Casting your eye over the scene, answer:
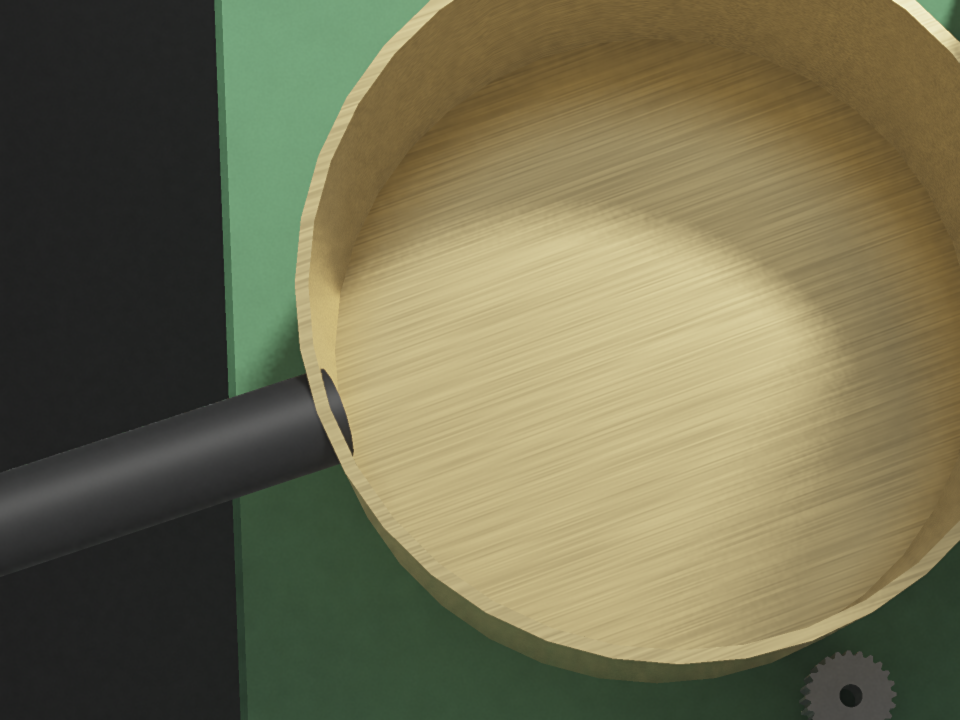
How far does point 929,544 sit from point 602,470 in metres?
0.101

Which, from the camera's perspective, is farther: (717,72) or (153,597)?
(153,597)

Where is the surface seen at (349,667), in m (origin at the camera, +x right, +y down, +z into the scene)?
(-0.032, 0.076, 0.873)

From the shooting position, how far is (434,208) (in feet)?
2.913

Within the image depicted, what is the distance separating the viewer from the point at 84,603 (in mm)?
1523

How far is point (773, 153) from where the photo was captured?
890 millimetres

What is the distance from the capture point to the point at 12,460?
153.3cm

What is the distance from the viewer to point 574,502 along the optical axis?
0.876m

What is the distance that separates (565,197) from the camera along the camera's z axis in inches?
34.98

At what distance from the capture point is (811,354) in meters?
0.882

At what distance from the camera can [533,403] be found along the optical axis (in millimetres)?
880

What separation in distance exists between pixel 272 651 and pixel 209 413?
106mm

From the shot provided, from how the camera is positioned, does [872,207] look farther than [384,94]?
Yes

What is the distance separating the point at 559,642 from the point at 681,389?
12.0 centimetres

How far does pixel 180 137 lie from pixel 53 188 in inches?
2.35

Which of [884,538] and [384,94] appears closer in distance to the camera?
[384,94]

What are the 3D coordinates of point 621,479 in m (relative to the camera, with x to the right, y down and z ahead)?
(0.035, 0.030, 0.877)
